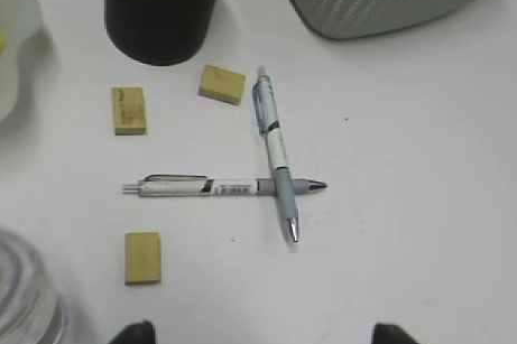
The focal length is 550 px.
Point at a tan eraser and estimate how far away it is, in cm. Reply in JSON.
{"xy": [141, 257], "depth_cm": 35.0}
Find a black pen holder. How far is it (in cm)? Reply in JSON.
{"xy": [165, 11], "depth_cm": 36.0}
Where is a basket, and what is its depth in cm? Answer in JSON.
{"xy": [386, 0], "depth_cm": 40.3}
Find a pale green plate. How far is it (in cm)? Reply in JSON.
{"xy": [15, 35], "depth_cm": 34.2}
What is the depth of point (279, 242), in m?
0.388
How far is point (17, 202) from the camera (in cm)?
35.3
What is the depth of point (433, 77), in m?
0.474
